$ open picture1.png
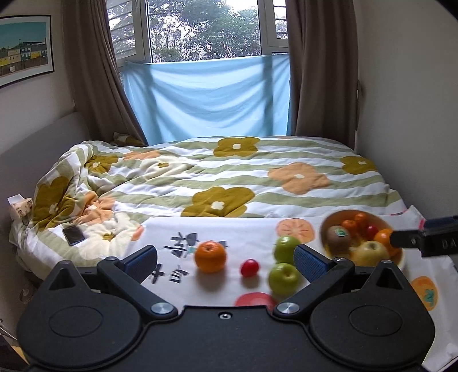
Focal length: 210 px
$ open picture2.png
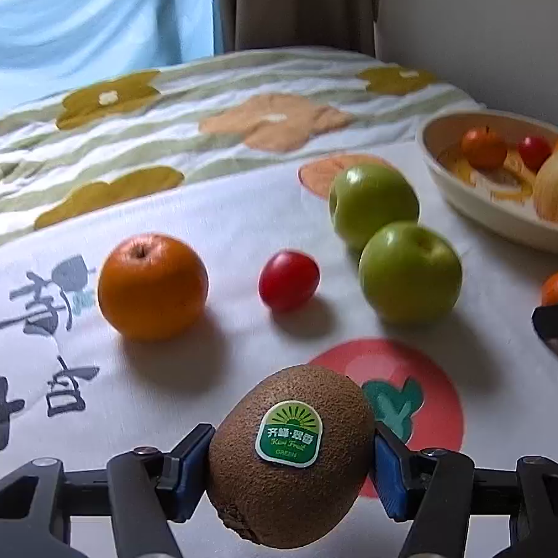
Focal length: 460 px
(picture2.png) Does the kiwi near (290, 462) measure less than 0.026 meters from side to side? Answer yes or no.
No
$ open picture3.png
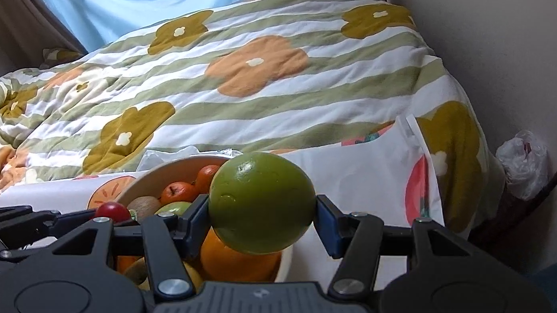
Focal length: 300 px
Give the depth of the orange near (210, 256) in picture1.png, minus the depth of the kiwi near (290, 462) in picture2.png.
0.231 meters
